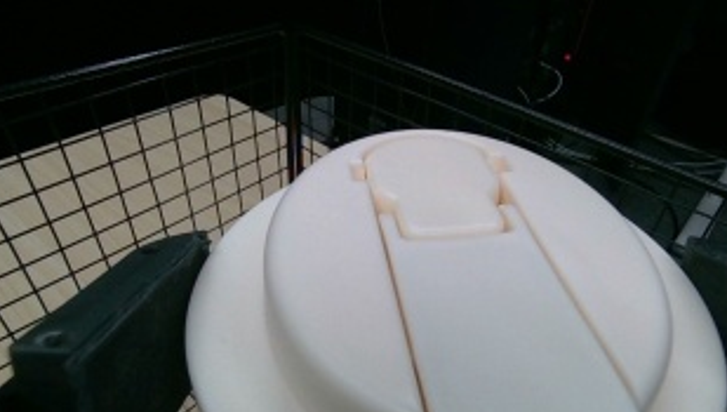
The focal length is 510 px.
(1) Where along the depth axis is pixel (575,48), counting from the camera?
Solution: 167 cm
(2) Is pixel (704,269) farther from the camera than pixel (170,194)?
Solution: no
(3) How far into the scene is pixel (711,410), counting from the camera?
Solution: 6 cm
(4) Between pixel (328,184) and pixel (704,269), what's the distance?
Solution: 6 cm
(5) So how far away from us is pixel (139,241) in this picture?
Solution: 35 cm
(6) What is the direct line distance between pixel (575,48) and pixel (711,410)?
Solution: 182 cm
(7) Not the pixel distance, the real one: how far is pixel (387,38) from pixel (139,241)?
Solution: 125 cm
